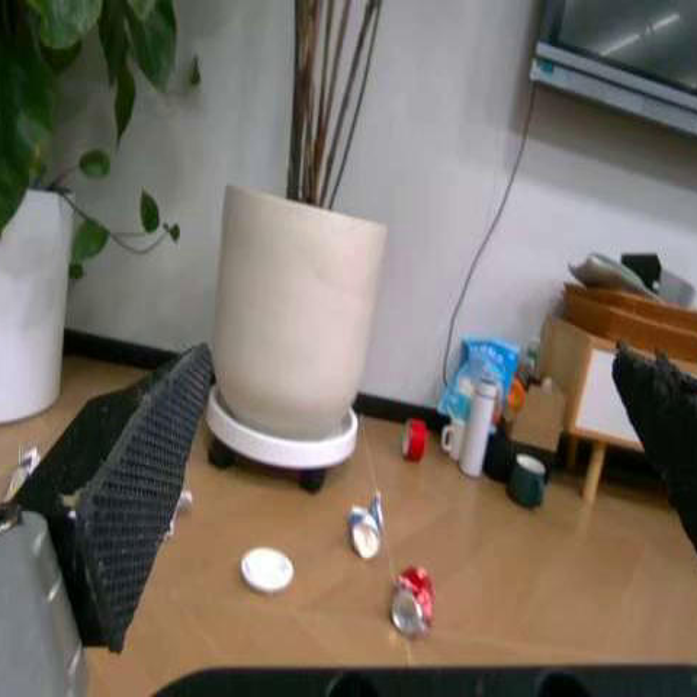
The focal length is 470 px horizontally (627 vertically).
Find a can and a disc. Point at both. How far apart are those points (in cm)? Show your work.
Can: pixel (408, 598), depth: about 81.5 cm
Disc: pixel (266, 571), depth: about 84.3 cm
Difference across the image: about 25.6 cm
Depth difference = 84.3 - 81.5 = 2.8 cm
Distance = sqrt(difference across the image^2 + depth difference^2) = sqrt(25.6^2 + 2.8^2) = 25.8 cm
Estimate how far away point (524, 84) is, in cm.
150.4
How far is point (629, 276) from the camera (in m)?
1.359
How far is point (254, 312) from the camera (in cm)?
103.1
